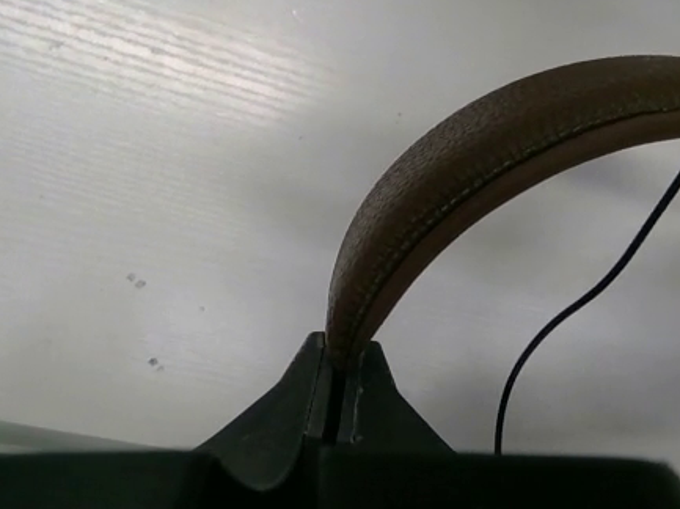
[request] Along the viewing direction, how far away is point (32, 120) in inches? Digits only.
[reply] 10.8
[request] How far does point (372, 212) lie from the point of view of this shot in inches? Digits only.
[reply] 4.7
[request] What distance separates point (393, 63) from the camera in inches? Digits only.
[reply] 11.1
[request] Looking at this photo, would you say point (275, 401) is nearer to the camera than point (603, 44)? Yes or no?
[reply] yes
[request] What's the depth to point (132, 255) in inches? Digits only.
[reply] 11.4
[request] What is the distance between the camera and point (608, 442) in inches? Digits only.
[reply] 13.0
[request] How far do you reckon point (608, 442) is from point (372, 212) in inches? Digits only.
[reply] 10.9
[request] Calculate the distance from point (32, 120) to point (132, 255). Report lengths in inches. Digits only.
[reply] 2.8
